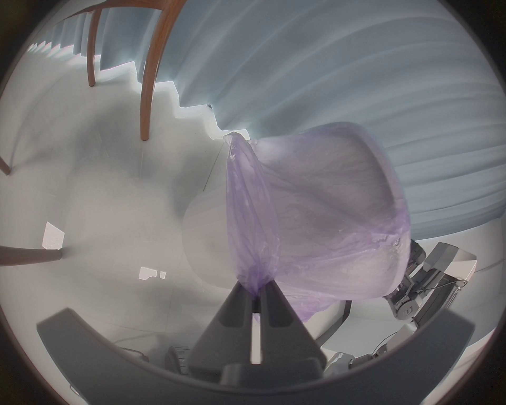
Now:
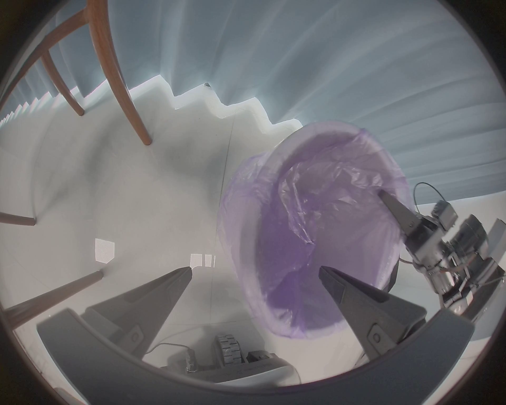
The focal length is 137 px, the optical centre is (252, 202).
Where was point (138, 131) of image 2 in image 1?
[141, 125]
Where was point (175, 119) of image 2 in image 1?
[174, 126]
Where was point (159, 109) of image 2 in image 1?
[162, 111]
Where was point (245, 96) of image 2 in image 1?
[239, 126]
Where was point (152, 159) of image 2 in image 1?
[143, 155]
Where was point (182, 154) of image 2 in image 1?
[172, 159]
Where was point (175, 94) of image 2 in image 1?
[181, 104]
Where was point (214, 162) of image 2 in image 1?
[198, 175]
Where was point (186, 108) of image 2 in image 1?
[186, 120]
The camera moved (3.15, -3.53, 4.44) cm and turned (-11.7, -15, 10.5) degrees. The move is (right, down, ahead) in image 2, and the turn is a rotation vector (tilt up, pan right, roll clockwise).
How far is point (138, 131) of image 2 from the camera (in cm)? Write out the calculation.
Match in image 1: (141, 125)
Lens distortion: too large to triangulate
Estimated depth ≈ 27.5 cm
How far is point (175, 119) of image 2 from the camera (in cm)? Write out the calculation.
Match in image 1: (174, 126)
Lens distortion: too large to triangulate
Estimated depth ≈ 38.8 cm
